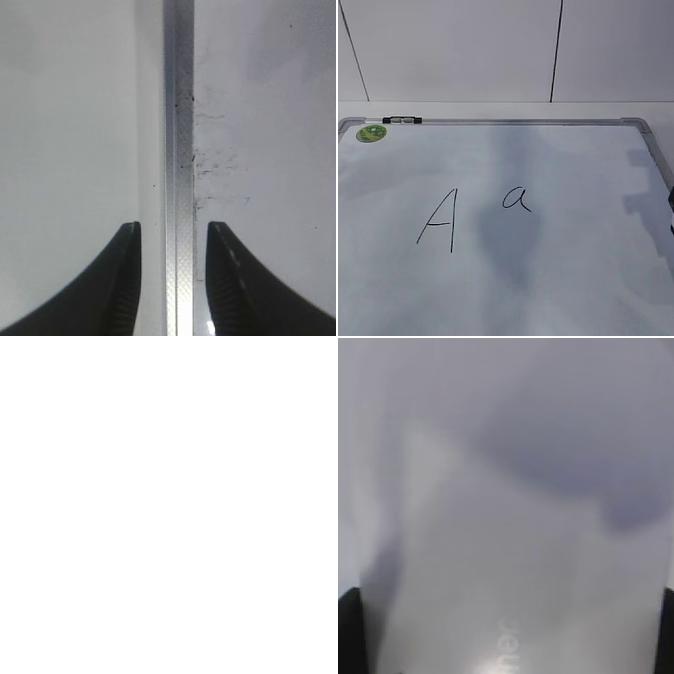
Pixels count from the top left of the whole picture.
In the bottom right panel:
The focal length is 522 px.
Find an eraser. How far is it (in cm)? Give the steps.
Position in the image: (515, 518)
Edges: (378, 548), (670, 550)
Size in pixels = sqrt((670 - 378)**2 + (550 - 548)**2) = 292 px
Physical size ~ 5.6 cm
Distance = focal length * physical size / size in pixels = 522 * 5.6 / 292 = 10.0 cm
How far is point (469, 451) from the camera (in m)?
0.10
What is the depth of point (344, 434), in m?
0.19
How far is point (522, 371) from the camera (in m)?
0.09
